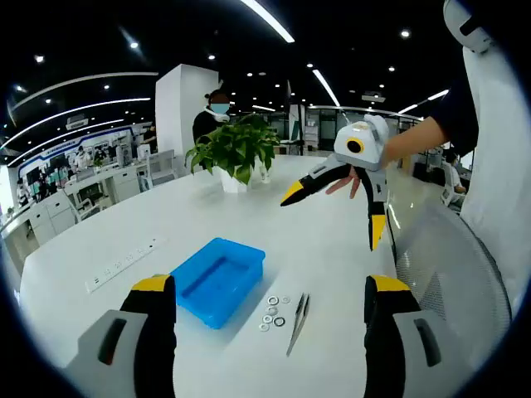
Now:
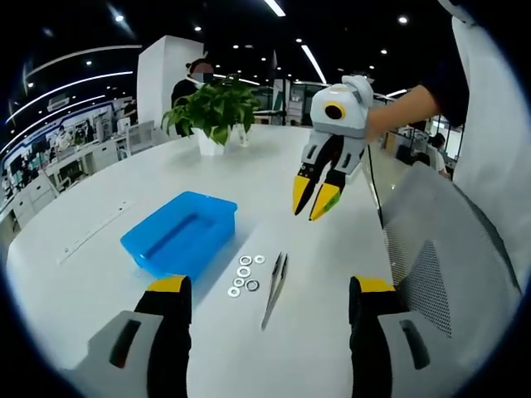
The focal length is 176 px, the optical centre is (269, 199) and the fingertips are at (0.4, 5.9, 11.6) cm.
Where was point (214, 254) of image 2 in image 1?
[245, 296]
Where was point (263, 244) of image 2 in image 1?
[288, 286]
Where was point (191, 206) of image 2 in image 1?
[222, 252]
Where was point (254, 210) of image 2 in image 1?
[278, 252]
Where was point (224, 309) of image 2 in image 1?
[254, 341]
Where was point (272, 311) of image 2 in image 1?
[295, 341]
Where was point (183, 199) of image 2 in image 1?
[215, 245]
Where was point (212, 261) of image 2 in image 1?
[244, 301]
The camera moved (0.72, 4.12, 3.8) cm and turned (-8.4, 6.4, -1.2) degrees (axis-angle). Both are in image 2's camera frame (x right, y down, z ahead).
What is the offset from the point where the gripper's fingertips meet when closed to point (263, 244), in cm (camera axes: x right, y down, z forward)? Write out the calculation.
In image 1: (288, 286)
Lens distortion: too large to triangulate
Estimated depth ≈ 27.8 cm
Right of the camera = (x − centre x) × depth / focal length = (263 − 269) × 27.8 / 176 = -0.9 cm
Down from the camera = (y − centre y) × depth / focal length = (244 − 199) × 27.8 / 176 = 7.1 cm
From the fingertips = (right, down, depth) − fingertips = (-0.9, 7.1, 27.8) − (0.4, 5.9, 11.6) = (-1.3, 1.2, 16.2) cm
Between the fingers? no
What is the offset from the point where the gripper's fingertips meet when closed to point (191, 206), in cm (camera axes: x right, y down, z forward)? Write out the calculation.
In image 1: (222, 252)
Lens distortion: too large to triangulate
Estimated depth ≈ 32.2 cm
Right of the camera ≈ -15.3 cm
Down from the camera ≈ 1.4 cm
From the fingertips = (right, down, depth) − fingertips = (-15.3, 1.4, 32.2) − (0.4, 5.9, 11.6) = (-15.7, -4.5, 20.6) cm
Between the fingers? no
